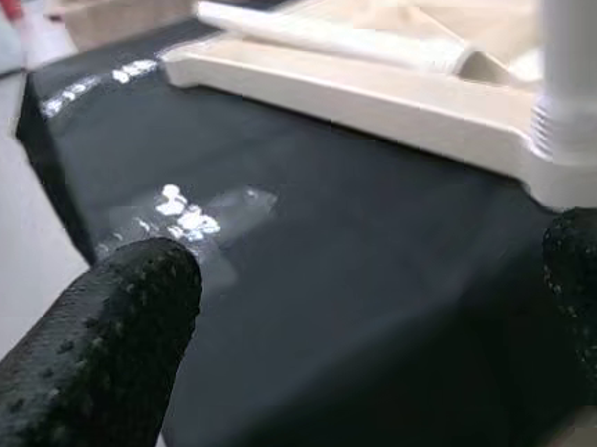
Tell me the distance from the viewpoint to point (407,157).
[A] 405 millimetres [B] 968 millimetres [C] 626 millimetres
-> [A] 405 millimetres
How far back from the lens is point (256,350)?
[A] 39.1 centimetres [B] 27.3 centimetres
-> [B] 27.3 centimetres
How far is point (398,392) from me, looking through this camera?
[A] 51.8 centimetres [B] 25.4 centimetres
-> [B] 25.4 centimetres
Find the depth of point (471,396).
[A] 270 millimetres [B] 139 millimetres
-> [A] 270 millimetres
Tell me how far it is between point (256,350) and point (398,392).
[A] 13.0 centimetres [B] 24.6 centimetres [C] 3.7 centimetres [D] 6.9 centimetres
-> [D] 6.9 centimetres
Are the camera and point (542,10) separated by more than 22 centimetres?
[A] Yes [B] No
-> [A] Yes
